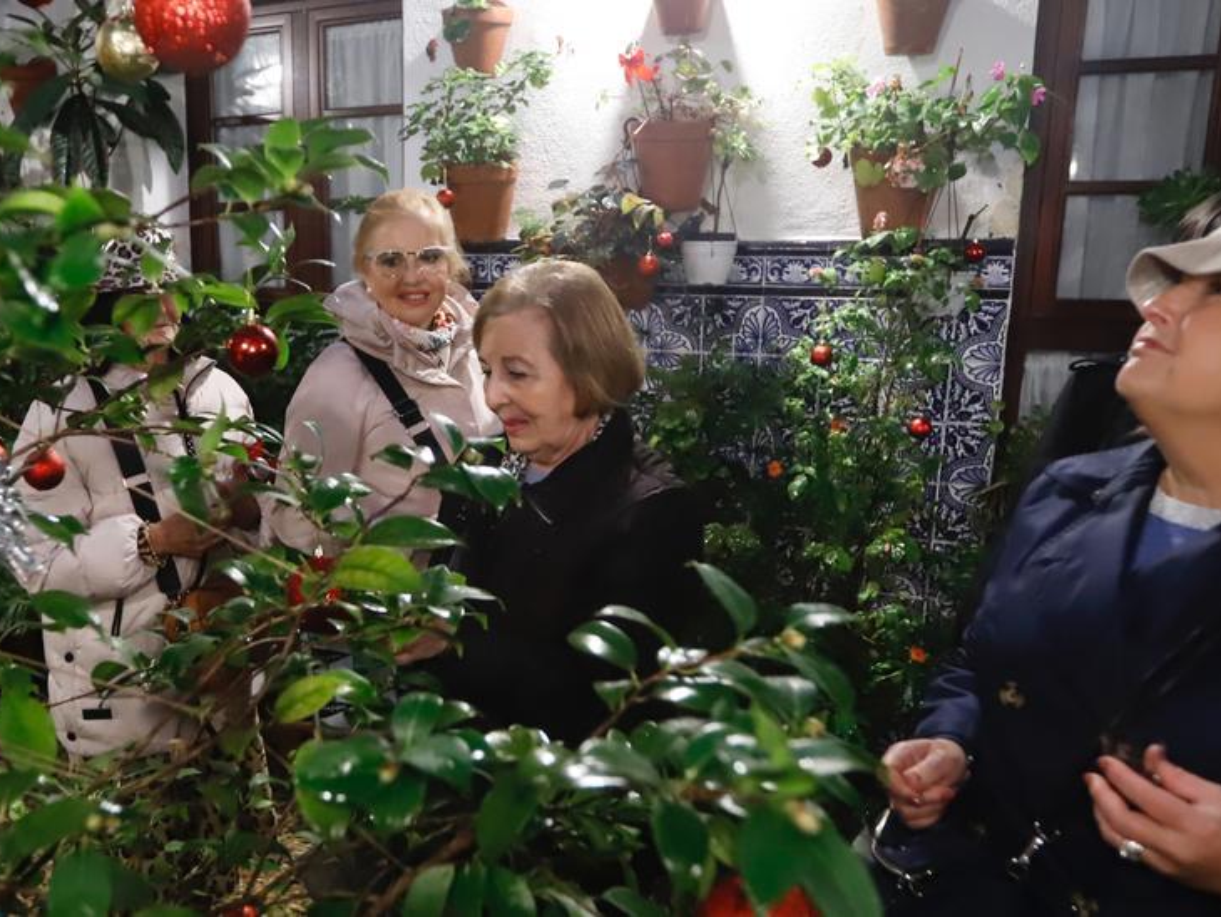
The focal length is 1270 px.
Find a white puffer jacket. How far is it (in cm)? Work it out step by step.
Position in the image: (111, 558)
Edges: (91, 755), (132, 368)
Apparent size = sqrt((132 - 91)**2 + (755 - 368)**2) = 389 px
Actual size ~ 55.4 cm
Depth = focal length * actual size / apparent size = 1270 * 55.4 / 389 = 180.9 cm
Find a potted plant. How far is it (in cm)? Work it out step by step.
Position in the image: (917, 134)
Edges: (810, 153), (1046, 99)
Apparent size = sqrt((1046 - 810)**2 + (153 - 99)**2) = 242 px
Actual size ~ 48.7 cm
Depth = focal length * actual size / apparent size = 1270 * 48.7 / 242 = 255.6 cm
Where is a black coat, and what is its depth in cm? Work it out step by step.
Position in the image: (572, 579)
Edges: (482, 720), (661, 459)
Apparent size = sqrt((661 - 482)**2 + (720 - 459)**2) = 316 px
Actual size ~ 36.6 cm
Depth = focal length * actual size / apparent size = 1270 * 36.6 / 316 = 147.1 cm
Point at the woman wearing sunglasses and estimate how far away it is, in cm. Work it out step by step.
Position in the image: (392, 365)
Edges: (328, 549), (435, 198)
Apparent size = sqrt((435 - 328)**2 + (549 - 198)**2) = 367 px
Actual size ~ 56.8 cm
Depth = focal length * actual size / apparent size = 1270 * 56.8 / 367 = 196.6 cm
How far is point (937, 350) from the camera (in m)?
2.563
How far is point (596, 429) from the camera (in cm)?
157.7
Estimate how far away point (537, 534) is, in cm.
149.2
